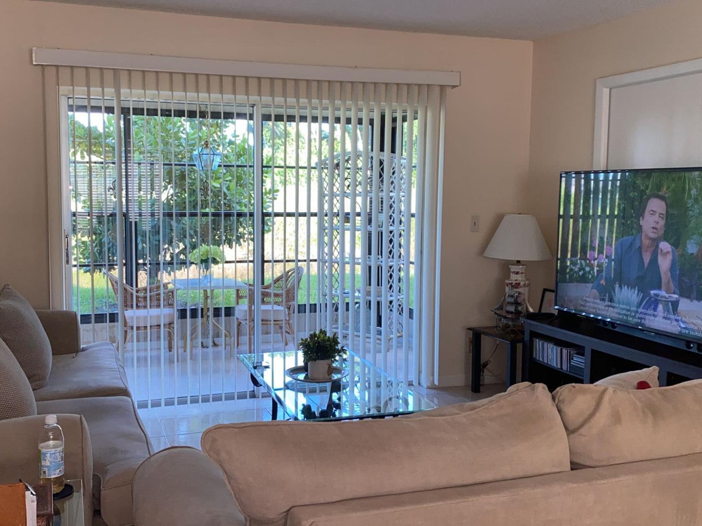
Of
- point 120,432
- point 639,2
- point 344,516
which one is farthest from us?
point 639,2

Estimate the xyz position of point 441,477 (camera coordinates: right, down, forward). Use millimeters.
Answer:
(174, 413, 1363)

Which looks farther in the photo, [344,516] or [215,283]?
[215,283]

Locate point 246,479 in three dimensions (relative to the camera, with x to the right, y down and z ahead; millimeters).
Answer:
(-190, 395, 1275)

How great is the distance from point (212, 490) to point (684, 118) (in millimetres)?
3347

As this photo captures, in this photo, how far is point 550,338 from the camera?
4.43 m

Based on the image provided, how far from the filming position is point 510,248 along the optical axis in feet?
15.4

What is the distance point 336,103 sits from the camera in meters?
4.62

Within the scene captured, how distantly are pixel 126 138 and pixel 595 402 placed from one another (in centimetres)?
338

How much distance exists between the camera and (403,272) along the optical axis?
488 cm

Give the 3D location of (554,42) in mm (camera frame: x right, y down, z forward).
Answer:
(1372, -1487, 4804)

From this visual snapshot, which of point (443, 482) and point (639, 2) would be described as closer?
point (443, 482)

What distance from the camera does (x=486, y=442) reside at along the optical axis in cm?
142

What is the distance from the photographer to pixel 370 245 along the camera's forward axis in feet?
15.7

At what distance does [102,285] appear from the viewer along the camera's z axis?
165 inches

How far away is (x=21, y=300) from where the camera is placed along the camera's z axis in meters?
3.42

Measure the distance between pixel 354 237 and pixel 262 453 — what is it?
3.43 m

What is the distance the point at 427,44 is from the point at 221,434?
3.98m

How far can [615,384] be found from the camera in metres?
2.07

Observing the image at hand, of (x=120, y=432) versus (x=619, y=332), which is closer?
(x=120, y=432)

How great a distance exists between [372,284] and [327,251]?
0.39 meters

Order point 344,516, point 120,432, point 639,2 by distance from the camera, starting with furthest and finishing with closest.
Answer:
point 639,2 > point 120,432 > point 344,516

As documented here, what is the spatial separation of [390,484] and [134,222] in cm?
324
